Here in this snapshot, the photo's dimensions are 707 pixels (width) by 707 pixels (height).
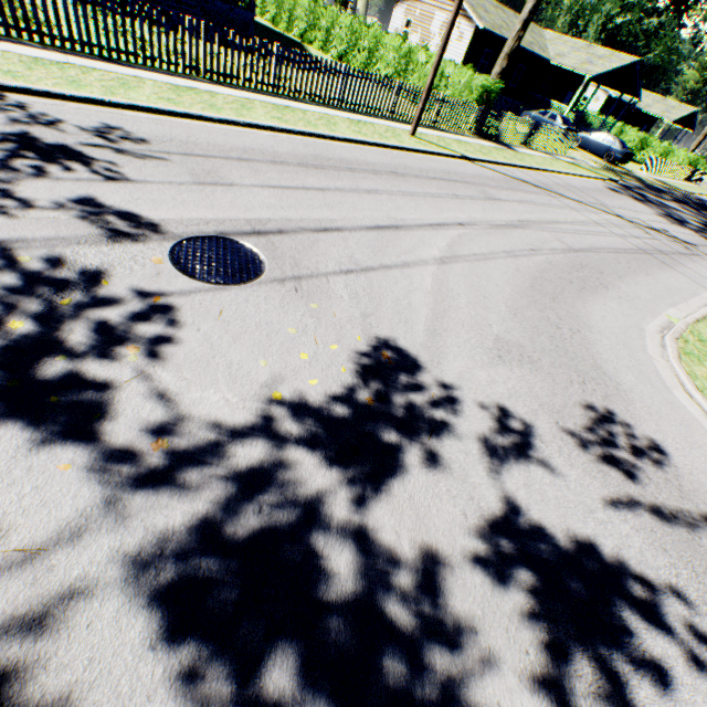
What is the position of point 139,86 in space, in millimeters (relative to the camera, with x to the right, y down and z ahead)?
(-4838, -6037, 8000)

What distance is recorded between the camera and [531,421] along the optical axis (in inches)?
158

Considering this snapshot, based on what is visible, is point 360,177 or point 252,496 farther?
point 360,177

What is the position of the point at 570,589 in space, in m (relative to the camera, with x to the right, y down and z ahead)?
(1.70, 1.85, 2.77)

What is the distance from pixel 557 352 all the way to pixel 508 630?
391cm

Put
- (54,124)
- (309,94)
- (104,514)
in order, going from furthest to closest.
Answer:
(309,94)
(54,124)
(104,514)

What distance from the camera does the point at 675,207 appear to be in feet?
68.4

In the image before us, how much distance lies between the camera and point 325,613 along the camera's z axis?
2205 millimetres

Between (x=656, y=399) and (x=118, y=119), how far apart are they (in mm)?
10292

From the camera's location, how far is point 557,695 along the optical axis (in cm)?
226

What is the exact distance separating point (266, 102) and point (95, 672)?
40.8 ft

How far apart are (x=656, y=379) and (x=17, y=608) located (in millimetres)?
7534

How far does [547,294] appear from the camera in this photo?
6.62m

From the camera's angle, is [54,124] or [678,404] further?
[54,124]

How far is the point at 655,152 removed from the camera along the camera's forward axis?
38.1 m

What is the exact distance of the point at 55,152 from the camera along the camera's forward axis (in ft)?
16.9

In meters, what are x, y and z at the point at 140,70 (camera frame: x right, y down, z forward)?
(-5.38, -7.17, 8.95)

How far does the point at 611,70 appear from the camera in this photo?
98.2 ft

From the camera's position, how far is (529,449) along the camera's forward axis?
3701 millimetres

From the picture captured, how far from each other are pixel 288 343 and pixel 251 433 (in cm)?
117

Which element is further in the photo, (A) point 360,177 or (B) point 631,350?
(A) point 360,177

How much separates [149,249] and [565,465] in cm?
525

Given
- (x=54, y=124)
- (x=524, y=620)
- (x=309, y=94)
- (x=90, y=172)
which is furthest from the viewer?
(x=309, y=94)
